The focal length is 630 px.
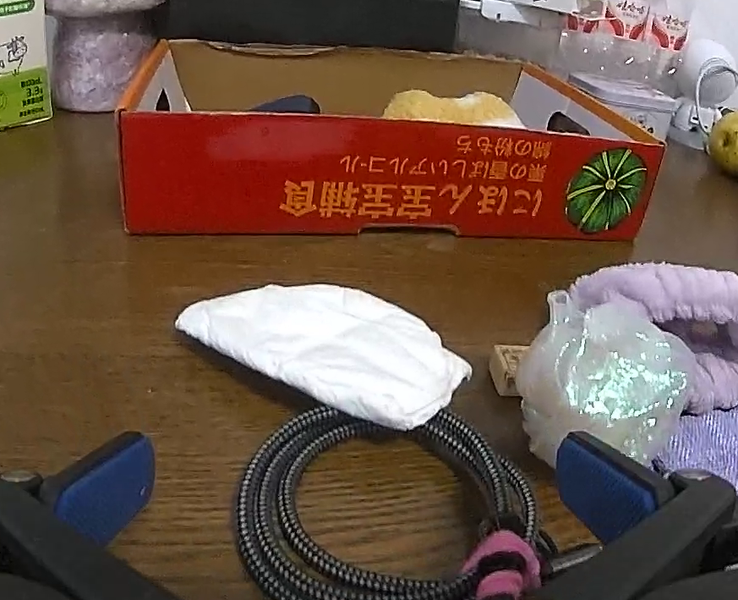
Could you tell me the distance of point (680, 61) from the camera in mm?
634

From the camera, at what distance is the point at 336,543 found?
0.183 meters

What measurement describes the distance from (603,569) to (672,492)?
0.036 meters

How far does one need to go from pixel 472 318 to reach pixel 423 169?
0.091 metres

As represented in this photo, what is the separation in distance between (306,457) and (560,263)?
0.217 meters

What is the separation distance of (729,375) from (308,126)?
0.233 m

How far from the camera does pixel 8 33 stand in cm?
42.9

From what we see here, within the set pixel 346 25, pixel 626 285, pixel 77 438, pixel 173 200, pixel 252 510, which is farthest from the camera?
pixel 346 25

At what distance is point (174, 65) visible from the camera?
0.483 m

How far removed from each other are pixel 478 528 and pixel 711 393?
119mm

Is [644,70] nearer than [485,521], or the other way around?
[485,521]

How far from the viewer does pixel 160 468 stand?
0.655 feet

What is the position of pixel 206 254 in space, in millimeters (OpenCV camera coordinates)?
(-85, -24, 322)

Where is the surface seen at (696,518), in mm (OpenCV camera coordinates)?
(49, 33, 81)

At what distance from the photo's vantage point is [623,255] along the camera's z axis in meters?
0.381

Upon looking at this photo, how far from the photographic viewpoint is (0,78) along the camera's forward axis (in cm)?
44.4

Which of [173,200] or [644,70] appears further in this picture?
[644,70]

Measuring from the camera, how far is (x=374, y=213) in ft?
1.147

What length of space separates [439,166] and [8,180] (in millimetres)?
291

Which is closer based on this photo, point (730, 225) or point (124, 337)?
point (124, 337)

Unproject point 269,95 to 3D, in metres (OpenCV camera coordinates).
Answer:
(-0.085, -0.175, 0.517)

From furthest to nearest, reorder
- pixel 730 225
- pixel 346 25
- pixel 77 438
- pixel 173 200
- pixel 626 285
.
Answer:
1. pixel 346 25
2. pixel 730 225
3. pixel 173 200
4. pixel 626 285
5. pixel 77 438

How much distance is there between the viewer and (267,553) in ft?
0.550
